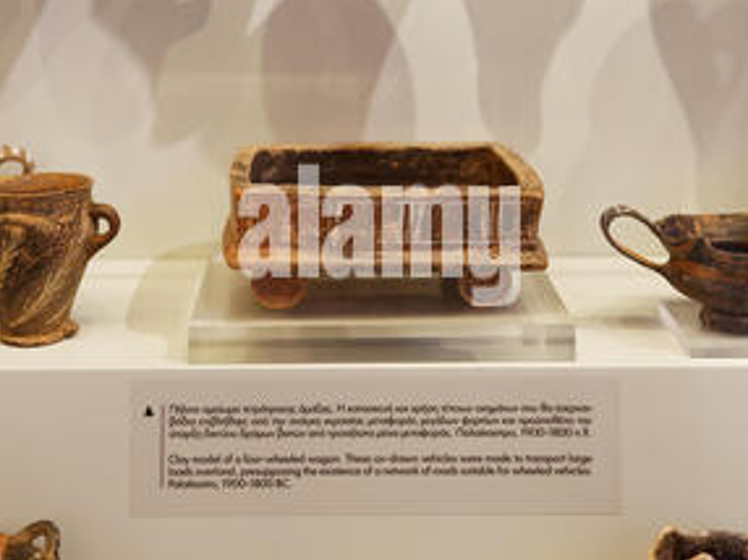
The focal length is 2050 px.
Question: Not the pixel distance, the real one: how far is the clay bowl with handle at (741,260) from the clay wagon model at (383,218)? Reply in plain English.
Answer: Estimated: 22 cm.

Question: Tell me the actual length of the clay wagon model. Reply in plain English.
Answer: Around 19 cm, longest side.

Question: how long is the thing, the small white label at (377,443)
Reply in plain English.
Answer: Around 29 cm, longest side.

Question: Can you estimate how far the small white label at (377,443) is from the clay vessel foot at (741,323)? Reply in plain English.
Answer: Roughly 24 cm.

